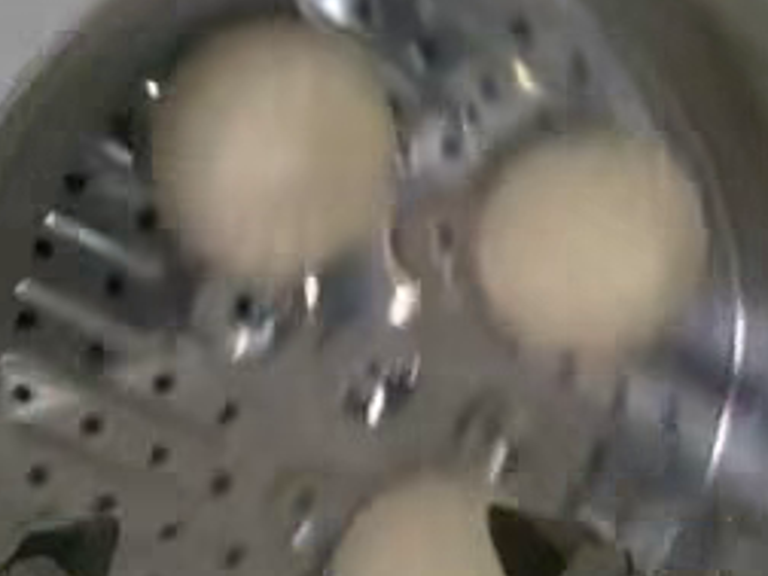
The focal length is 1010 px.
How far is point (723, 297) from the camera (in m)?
0.357
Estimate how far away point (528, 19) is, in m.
0.307
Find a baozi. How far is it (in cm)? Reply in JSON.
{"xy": [275, 147], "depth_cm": 28.8}
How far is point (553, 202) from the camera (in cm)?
32.6
